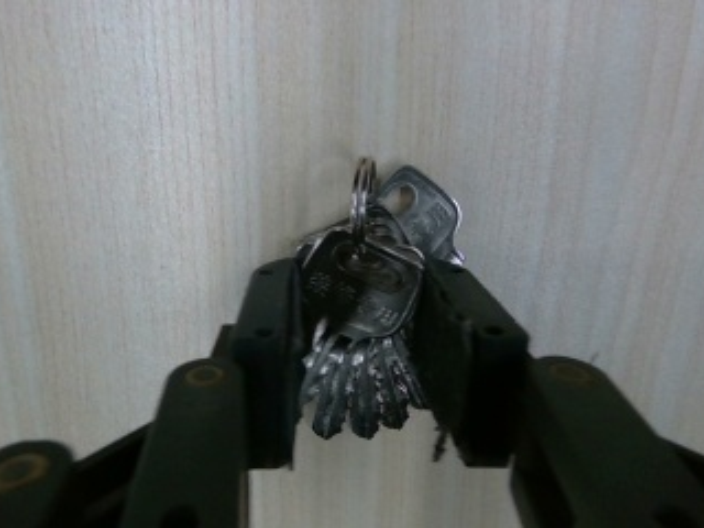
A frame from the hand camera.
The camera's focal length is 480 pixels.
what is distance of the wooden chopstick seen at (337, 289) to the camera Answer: not visible
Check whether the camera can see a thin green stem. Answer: no
